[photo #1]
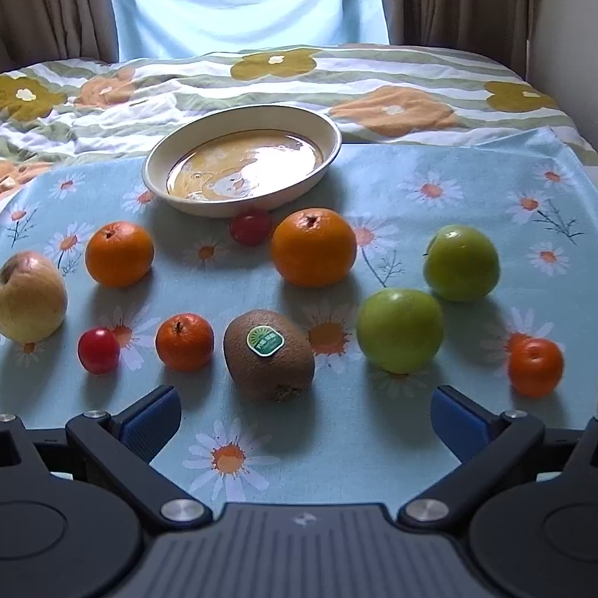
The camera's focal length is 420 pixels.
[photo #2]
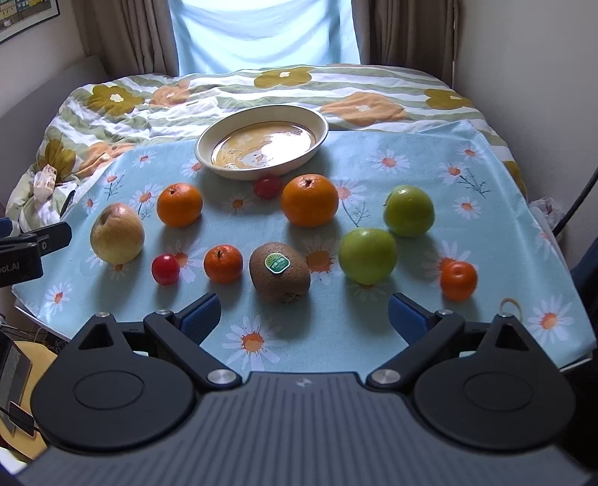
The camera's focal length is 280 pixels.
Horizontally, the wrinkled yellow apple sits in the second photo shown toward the left.
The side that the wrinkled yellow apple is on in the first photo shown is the left.
